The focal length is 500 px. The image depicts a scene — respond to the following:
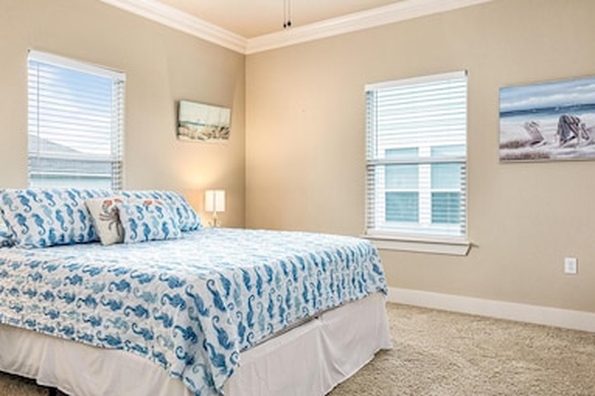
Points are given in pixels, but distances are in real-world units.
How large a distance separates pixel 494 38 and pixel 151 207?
3172 millimetres

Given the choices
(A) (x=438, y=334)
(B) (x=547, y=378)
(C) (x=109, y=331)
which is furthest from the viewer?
(A) (x=438, y=334)

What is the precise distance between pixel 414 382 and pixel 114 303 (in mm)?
1757

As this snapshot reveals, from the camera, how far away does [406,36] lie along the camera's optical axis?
4813 mm

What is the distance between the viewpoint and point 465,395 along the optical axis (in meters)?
2.81

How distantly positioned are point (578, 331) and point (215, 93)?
3.83m

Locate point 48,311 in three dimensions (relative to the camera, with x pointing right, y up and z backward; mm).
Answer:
(-1252, -573, -2342)

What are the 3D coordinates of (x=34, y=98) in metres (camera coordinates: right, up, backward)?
(-1.98, 0.75, -3.48)

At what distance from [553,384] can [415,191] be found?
2167 mm

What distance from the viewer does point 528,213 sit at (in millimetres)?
4342

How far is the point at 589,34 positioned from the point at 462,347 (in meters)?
2.52

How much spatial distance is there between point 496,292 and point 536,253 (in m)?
0.45

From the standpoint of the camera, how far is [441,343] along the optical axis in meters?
3.67

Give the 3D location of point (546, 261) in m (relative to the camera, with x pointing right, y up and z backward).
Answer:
(1.92, -0.50, -4.29)

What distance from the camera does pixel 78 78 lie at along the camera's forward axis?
3817mm

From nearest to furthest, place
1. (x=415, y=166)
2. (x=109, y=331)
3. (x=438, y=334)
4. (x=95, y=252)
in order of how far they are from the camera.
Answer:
(x=109, y=331), (x=95, y=252), (x=438, y=334), (x=415, y=166)

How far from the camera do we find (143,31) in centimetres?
438

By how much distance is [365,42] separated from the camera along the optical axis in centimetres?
501

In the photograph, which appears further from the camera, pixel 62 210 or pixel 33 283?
pixel 62 210

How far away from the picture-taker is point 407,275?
485 centimetres

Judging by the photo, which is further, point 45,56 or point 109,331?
point 45,56

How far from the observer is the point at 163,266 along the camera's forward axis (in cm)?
220

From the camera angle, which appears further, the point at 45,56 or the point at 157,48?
the point at 157,48
